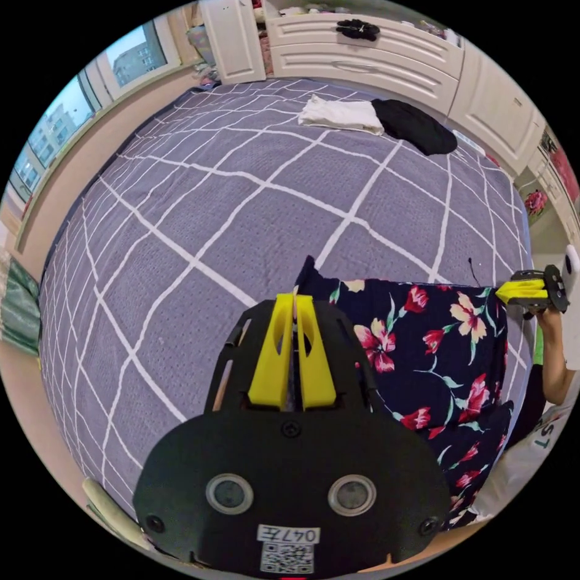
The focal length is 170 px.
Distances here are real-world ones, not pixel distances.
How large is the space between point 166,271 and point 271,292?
18.6 centimetres

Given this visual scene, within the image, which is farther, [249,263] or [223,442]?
[249,263]

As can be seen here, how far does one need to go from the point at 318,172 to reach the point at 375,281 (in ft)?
0.746

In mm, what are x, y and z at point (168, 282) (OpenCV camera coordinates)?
(-193, -13, 235)

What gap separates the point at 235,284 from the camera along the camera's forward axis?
0.224 meters

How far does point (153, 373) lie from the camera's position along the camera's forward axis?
19.0 cm

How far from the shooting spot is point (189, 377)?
0.188 m

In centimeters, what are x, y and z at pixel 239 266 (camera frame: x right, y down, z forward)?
(-7.0, -3.3, 23.3)

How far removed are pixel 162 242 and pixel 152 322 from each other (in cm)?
14.6

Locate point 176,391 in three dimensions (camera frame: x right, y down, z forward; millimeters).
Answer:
(-156, 136, 182)

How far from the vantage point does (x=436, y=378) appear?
0.157 meters

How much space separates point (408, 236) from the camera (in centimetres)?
22.6

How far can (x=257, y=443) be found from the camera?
0.133 ft

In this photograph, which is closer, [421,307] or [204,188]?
[421,307]

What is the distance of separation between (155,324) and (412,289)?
0.376 m

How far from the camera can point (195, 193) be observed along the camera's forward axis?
0.297 metres

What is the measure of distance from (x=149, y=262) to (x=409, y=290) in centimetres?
42.3

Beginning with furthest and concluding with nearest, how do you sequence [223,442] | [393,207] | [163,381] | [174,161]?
[174,161] → [393,207] → [163,381] → [223,442]

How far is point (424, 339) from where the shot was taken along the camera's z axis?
177 millimetres

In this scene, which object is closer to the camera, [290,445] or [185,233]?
[290,445]

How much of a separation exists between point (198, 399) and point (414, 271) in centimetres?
34.2

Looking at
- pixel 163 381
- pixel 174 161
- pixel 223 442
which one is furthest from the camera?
pixel 174 161

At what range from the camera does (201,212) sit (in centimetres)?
27.5
